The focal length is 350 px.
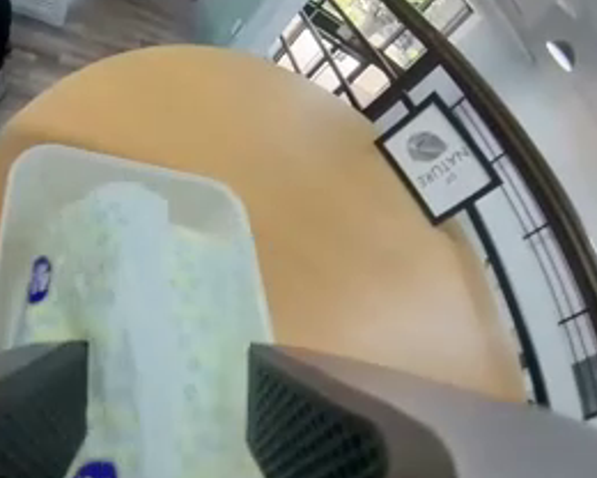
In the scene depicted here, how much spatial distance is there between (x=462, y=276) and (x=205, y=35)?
1.889 meters

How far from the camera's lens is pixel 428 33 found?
1094 millimetres

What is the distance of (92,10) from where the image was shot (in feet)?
4.509

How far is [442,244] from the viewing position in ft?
2.221

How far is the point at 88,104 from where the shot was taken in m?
0.269

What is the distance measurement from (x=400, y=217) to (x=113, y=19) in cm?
181.0

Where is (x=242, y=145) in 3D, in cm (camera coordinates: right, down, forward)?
(-6.3, -11.0, 40.1)

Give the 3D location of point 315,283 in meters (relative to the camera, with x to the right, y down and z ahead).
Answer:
(0.019, 0.047, 0.385)

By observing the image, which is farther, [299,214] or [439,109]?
[439,109]

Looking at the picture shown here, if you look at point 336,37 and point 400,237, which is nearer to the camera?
point 400,237

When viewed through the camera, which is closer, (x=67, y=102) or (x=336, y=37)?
(x=67, y=102)

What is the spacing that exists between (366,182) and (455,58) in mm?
765

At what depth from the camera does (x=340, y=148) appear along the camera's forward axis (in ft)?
1.895

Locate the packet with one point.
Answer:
(141, 306)

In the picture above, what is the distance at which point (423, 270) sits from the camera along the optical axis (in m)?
0.581

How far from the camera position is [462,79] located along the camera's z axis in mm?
1020

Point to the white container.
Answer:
[113, 168]

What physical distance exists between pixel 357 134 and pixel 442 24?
5.898 meters

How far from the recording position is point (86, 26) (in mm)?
1287
